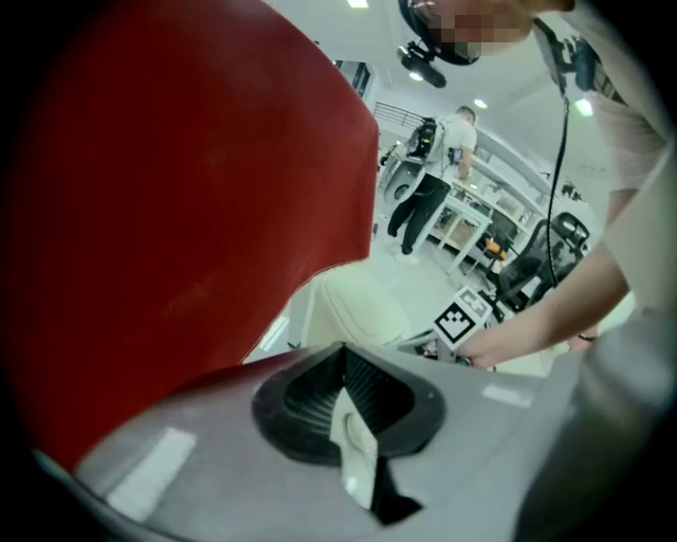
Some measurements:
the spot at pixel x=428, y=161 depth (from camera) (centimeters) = 108
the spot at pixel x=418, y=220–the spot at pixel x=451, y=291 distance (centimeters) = 80
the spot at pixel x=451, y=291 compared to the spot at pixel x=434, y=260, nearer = spot at pixel x=451, y=291
